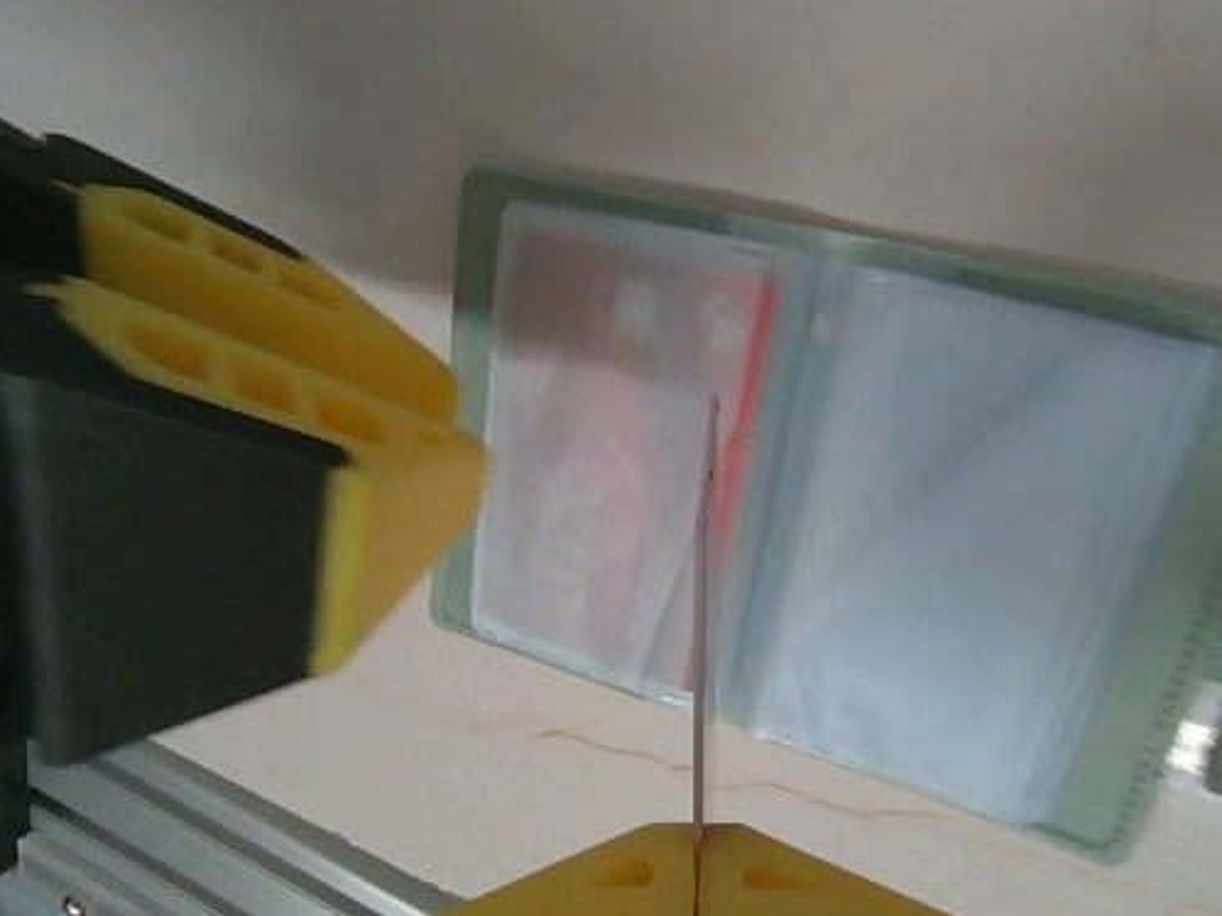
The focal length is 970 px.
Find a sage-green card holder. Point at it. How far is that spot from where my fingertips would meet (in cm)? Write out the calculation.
Where the fingertips would meet: at (702, 873), depth ≈ 9.4 cm
Sage-green card holder: at (1000, 469), depth ≈ 17.8 cm
Forward = object depth − fingertip depth = 17.8 − 9.4 = 8.4 cm
Right of the fingertips ≈ 5.6 cm
Down from the fingertips ≈ -4.5 cm
Distance = √(forward² + right² + down²) = √(8.4² + 5.6² + (-4.5)²) = 11.1 cm
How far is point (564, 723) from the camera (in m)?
0.234
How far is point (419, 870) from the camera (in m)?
0.268
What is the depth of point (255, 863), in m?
0.299
